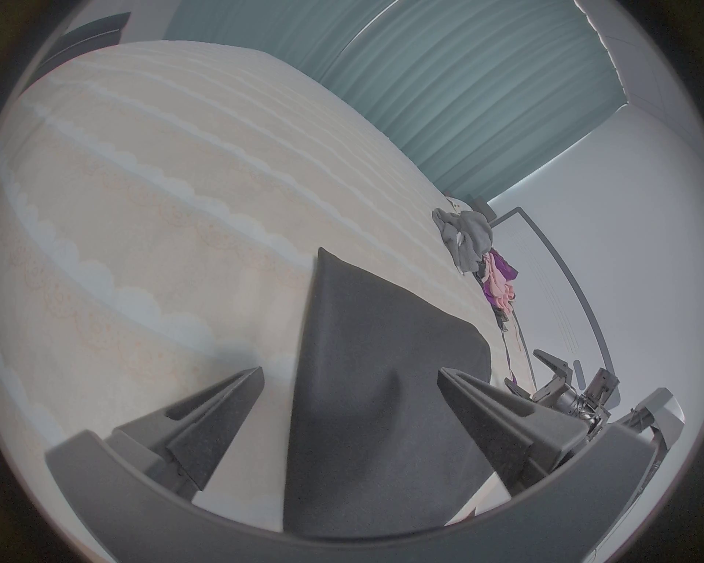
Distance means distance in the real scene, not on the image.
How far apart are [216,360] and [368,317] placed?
0.11 metres

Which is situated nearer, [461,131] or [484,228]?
[484,228]

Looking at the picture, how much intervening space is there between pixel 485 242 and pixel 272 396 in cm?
56.1

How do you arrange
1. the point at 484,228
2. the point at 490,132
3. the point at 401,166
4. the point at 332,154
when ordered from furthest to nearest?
the point at 490,132, the point at 401,166, the point at 484,228, the point at 332,154

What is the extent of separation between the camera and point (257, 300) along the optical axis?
0.10 metres

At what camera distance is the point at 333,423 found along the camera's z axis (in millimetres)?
89

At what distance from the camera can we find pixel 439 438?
0.13 meters

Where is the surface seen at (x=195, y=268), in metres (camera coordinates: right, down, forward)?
(-0.083, -0.007, 0.085)

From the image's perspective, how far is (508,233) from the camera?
1.14m

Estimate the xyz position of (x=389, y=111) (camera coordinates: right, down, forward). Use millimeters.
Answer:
(273, -1219, 1064)

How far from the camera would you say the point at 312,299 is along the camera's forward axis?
12.4 centimetres

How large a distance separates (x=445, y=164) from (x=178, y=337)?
1.81 m

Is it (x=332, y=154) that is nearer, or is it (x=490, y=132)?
(x=332, y=154)

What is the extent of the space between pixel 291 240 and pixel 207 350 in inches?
3.63

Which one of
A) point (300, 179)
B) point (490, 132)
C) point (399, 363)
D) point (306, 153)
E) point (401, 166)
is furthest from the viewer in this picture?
point (490, 132)

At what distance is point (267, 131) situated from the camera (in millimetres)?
183

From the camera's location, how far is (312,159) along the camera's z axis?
0.703ft

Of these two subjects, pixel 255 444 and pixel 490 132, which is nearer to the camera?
pixel 255 444

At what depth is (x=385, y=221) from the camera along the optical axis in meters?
0.26

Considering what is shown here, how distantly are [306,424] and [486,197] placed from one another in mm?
2058

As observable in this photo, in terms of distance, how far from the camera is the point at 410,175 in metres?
0.66

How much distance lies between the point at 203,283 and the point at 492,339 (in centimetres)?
56.4

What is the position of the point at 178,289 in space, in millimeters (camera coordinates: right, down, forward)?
(-86, 4, 75)
